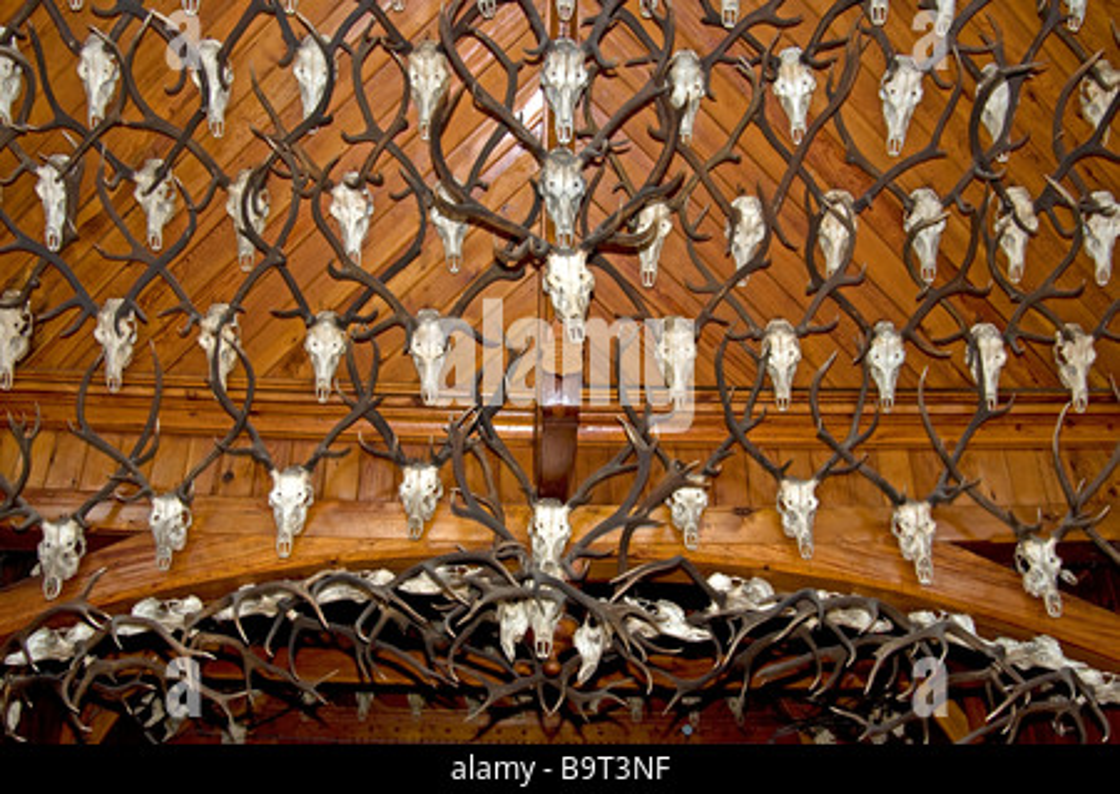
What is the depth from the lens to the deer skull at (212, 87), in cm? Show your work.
Edge pixels: (196, 47), (224, 131)
Real size across the view ≈ 25.1 cm
Size in the image = √((224 − 196)² + (131 − 47)²) = 89 px
Focal length ≈ 1220 px
Distance = focal length × real size / size in the image = 1220 × 25.1 / 89 = 344.1 cm
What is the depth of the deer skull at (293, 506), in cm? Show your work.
Edge pixels: (289, 467), (289, 556)
Real size across the view ≈ 28.4 cm
Size in the image = 556 − 467 = 89 px
Distance = focal length × real size / size in the image = 1220 × 28.4 / 89 = 389.3 cm
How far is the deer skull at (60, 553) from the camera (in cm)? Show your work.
Edge pixels: (63, 518), (54, 598)
Real size across the view ≈ 25.7 cm
Size in the image = √((63 − 54)² + (598 − 518)²) = 81 px
Distance = focal length × real size / size in the image = 1220 × 25.7 / 81 = 387.1 cm
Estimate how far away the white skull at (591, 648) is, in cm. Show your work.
Edge pixels: (606, 628), (576, 682)
Real size across the view ≈ 18.7 cm
Size in the image = √((606 − 576)² + (682 − 628)²) = 62 px
Distance = focal length × real size / size in the image = 1220 × 18.7 / 62 = 368.0 cm
